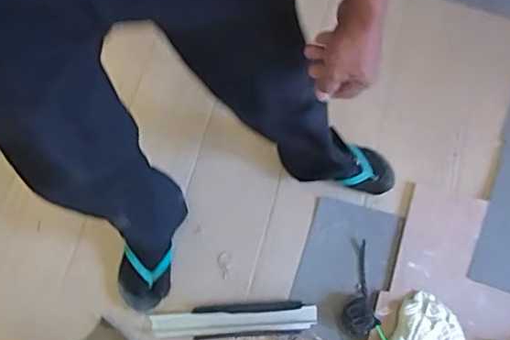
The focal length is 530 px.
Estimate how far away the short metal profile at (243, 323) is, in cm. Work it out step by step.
Edge pixels: (149, 327), (317, 316)
Real size ≈ 34.7 cm
Apparent size = √((317 − 149)² + (327 − 316)²) = 168 px
Depth = focal length × real size / apparent size = 530 × 34.7 / 168 = 109.5 cm
